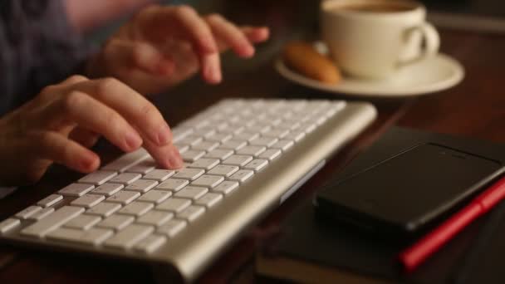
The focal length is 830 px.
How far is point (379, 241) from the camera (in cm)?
39.7
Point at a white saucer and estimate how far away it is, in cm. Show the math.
Location: (394, 85)
Opposite edges: (285, 77), (463, 77)
Apparent span = 463 − 285 = 178 px
Actual span ≈ 13.5 cm
Distance from the camera = focal length × actual span / apparent span = 830 × 13.5 / 178 = 62.9 cm
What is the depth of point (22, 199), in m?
0.476
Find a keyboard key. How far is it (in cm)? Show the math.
Location: (80, 235)
Opposite edges: (47, 234), (110, 236)
Apparent span = √((110 − 47)² + (236 − 234)²) = 63 px
Actual span ≈ 3.1 cm
Distance from the camera = focal length × actual span / apparent span = 830 × 3.1 / 63 = 40.8 cm
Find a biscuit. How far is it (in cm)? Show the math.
Location: (311, 62)
Opposite edges: (284, 47), (340, 80)
Apparent span = √((340 − 284)² + (80 − 47)²) = 65 px
Actual span ≈ 4.9 cm
Distance from the camera = focal length × actual span / apparent span = 830 × 4.9 / 65 = 62.6 cm
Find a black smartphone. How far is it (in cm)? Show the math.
Location: (408, 188)
Opposite edges: (318, 212), (501, 165)
Apparent span = √((501 − 318)² + (212 − 165)²) = 189 px
Actual span ≈ 9.5 cm
Distance from the camera = focal length × actual span / apparent span = 830 × 9.5 / 189 = 41.7 cm
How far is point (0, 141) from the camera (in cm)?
49.4
